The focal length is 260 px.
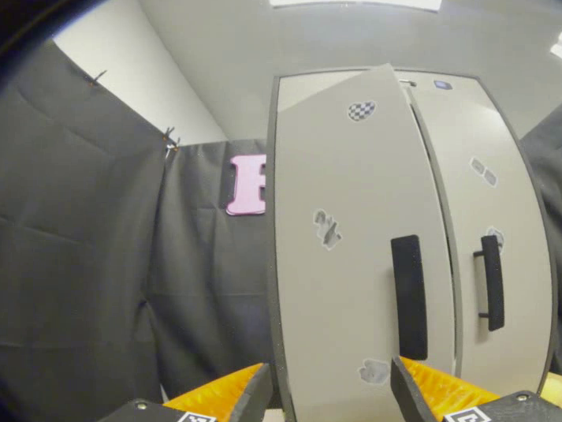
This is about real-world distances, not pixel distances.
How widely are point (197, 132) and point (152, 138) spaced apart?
1.26 metres

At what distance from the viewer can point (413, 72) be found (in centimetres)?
48.6

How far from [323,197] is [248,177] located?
820 mm

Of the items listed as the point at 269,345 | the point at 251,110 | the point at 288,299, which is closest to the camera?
the point at 288,299

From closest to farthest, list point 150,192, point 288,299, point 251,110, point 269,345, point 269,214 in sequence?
point 288,299
point 269,214
point 269,345
point 150,192
point 251,110

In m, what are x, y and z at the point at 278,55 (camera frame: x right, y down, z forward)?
(-0.095, -1.567, 1.846)

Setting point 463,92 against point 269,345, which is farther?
point 269,345

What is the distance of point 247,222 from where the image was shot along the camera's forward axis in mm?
1038

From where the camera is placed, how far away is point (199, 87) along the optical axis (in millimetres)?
2256

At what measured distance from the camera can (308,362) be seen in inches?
12.01

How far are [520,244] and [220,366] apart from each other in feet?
3.26

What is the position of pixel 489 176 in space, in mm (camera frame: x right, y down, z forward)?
(342, -79, 312)

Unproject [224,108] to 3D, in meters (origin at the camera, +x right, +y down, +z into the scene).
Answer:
(-0.680, -1.319, 2.611)

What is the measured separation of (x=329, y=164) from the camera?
1.267 feet

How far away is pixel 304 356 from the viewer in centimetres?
31.2

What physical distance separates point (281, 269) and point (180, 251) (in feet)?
2.37

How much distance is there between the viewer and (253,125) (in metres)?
2.89

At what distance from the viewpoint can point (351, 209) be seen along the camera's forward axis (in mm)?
343

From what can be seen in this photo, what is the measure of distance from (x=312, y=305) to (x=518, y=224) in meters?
0.38

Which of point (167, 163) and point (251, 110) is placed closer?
point (167, 163)

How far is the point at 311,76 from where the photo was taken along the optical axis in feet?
1.77

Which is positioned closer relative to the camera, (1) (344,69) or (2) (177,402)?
(2) (177,402)

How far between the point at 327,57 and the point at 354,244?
217.6 cm
